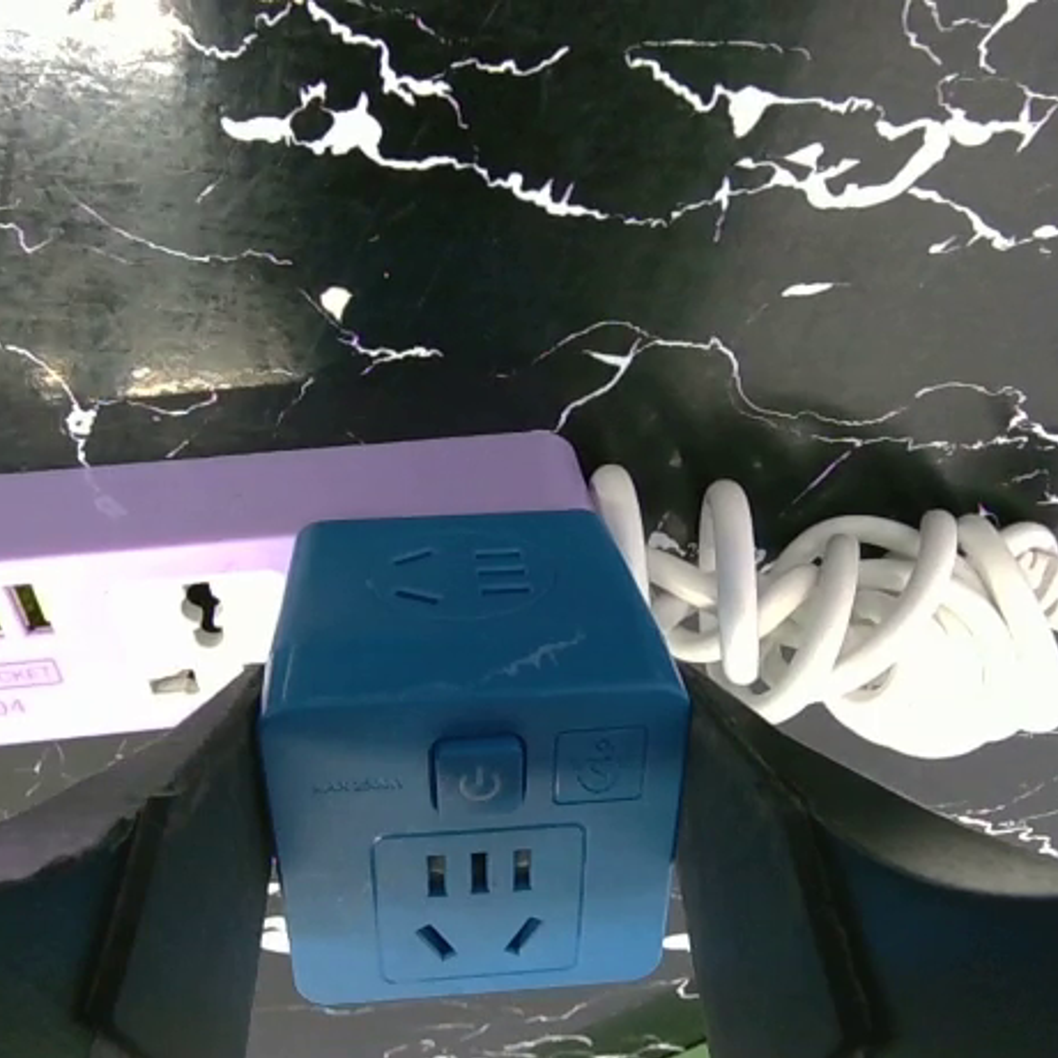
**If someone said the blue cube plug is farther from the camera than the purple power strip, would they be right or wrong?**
wrong

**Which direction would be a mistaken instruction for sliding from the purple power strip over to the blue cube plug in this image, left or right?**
left

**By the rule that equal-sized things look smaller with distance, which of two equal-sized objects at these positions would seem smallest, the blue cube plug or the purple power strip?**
the purple power strip

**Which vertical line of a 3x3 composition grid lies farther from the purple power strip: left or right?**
right

